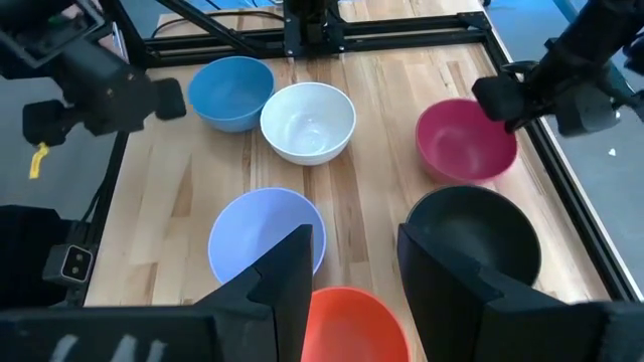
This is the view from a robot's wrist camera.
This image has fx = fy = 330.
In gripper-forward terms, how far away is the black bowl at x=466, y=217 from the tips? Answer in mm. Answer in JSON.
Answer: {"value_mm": 333}
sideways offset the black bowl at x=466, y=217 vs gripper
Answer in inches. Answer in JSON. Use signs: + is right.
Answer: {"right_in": 7.6}
